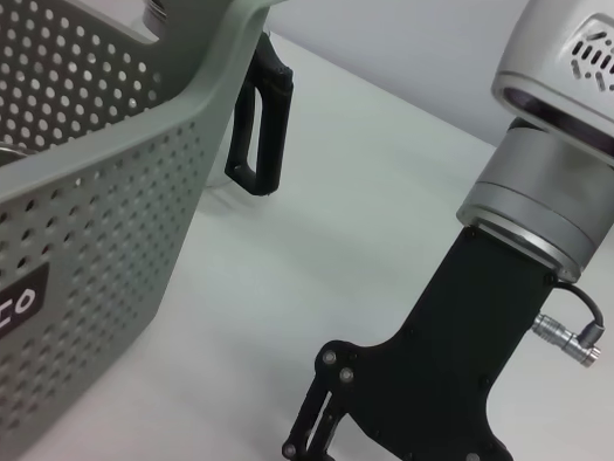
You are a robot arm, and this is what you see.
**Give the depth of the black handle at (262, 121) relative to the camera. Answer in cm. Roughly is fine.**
49

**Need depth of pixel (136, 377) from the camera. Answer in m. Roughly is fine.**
0.35

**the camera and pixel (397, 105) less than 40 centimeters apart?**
No.

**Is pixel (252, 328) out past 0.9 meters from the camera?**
No.

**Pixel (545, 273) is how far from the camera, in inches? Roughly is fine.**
10

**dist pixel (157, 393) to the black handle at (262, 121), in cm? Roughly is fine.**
21

